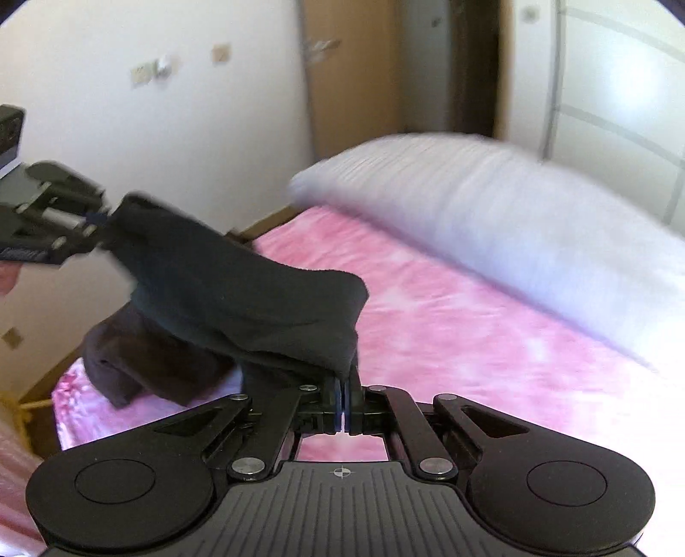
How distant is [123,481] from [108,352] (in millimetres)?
424

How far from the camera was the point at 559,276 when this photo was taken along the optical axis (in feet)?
1.451

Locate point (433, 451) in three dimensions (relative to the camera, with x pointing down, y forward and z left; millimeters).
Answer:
(33, 62, -22)

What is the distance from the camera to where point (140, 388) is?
409 mm

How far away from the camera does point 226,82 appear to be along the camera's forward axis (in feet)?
3.753

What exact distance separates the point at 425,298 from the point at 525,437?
1.565ft

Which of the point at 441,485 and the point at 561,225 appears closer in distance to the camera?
the point at 441,485

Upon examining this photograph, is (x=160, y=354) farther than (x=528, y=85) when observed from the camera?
No

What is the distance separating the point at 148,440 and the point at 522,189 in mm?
659

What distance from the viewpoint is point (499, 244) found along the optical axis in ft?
1.691

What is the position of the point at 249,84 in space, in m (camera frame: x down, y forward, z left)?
(-0.978, 1.220, 0.372)

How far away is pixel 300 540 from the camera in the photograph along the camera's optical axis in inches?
1.58

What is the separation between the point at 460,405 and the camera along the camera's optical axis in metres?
0.083

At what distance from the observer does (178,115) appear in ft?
3.537

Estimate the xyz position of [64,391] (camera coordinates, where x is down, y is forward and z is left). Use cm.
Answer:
(16.0, 39.3, 45.3)

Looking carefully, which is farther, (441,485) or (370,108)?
(370,108)

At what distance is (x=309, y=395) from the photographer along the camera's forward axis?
0.097 metres

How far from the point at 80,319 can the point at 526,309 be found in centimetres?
158.5

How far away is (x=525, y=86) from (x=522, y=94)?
56mm

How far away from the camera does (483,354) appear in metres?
0.433

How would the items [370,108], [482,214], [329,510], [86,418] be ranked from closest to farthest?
[329,510] < [86,418] < [482,214] < [370,108]

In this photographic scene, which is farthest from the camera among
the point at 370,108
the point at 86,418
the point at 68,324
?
the point at 370,108

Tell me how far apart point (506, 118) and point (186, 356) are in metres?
1.993
